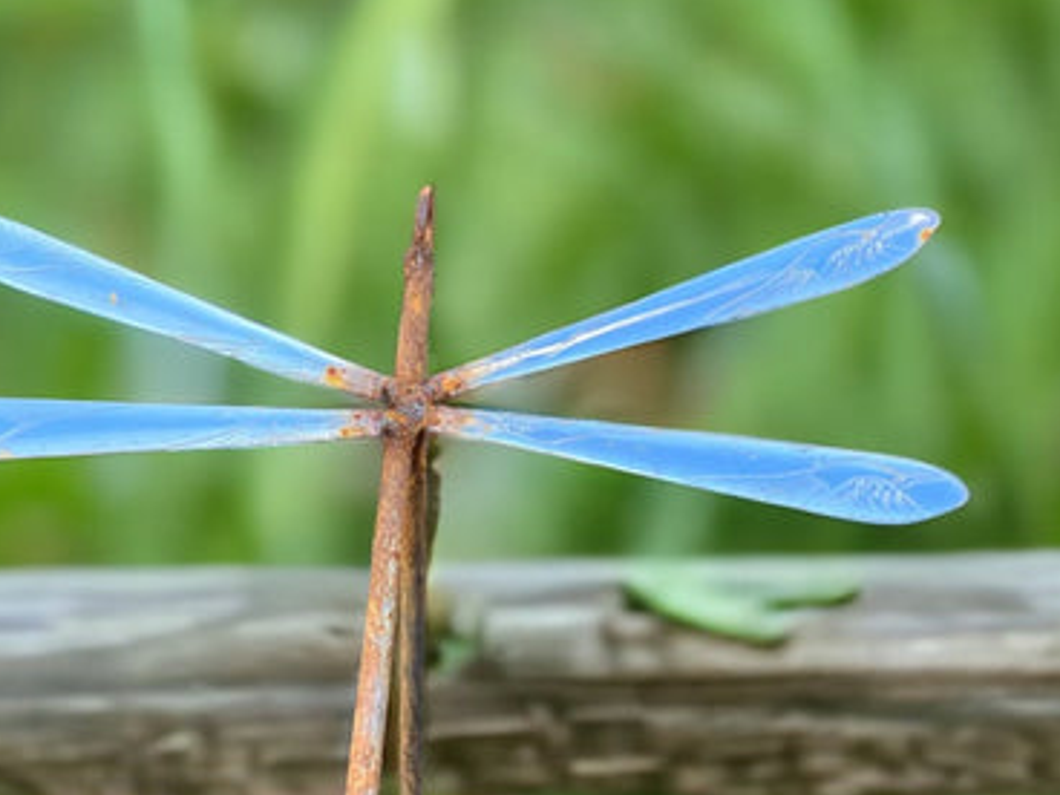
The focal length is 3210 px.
(1) How far does the camera sit from the green leaf @ column 733, row 600? Reply in plain English.
Solution: Roughly 105.2 centimetres.
(2) Guess the length of the green leaf @ column 733, row 600. Reply in plain English.
Solution: About 7.4 centimetres, I think.
(3) Checking: how far is the blue wing @ column 730, row 465 from the green leaf @ column 733, row 600? Reply in plain English.
Solution: 17.1 centimetres
(4) Actual length of the blue wing @ column 730, row 465, please. Reply in plain English.
Solution: Roughly 14.6 centimetres.
(5) Let me know the depth of the rusty brown metal @ column 390, row 563. Reply in plain English.
Solution: Approximately 89.8 centimetres.
